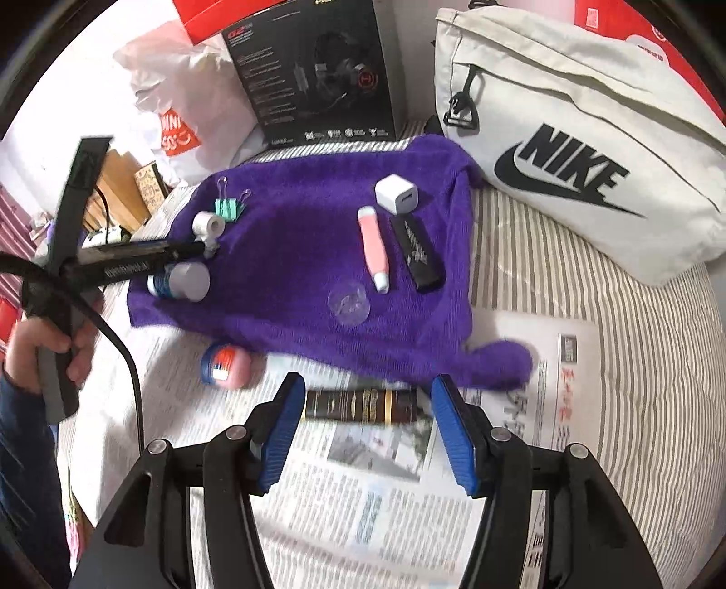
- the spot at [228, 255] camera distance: 26.5 centimeters
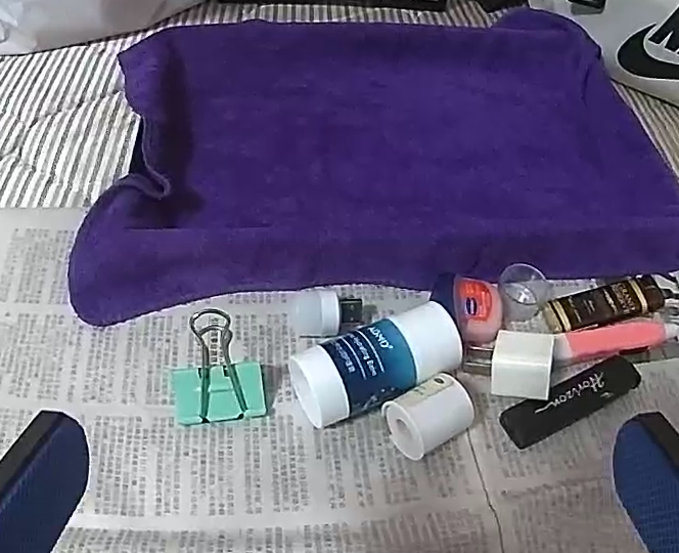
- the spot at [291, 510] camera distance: 25.8 centimeters
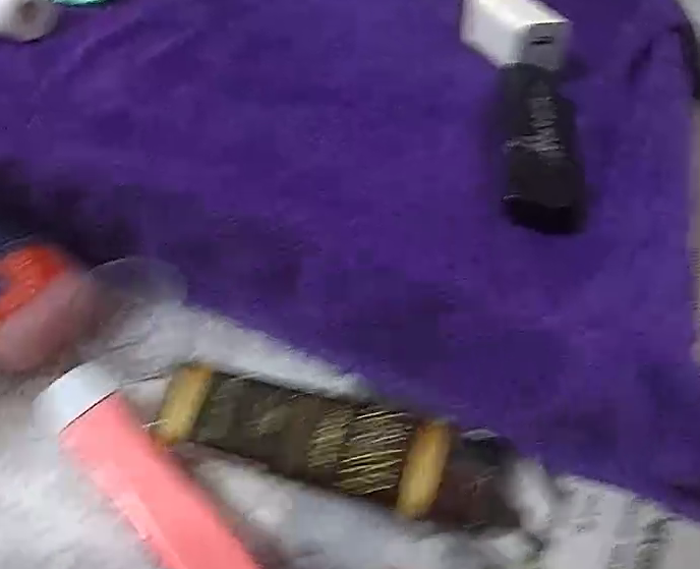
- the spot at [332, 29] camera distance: 25.1 centimeters
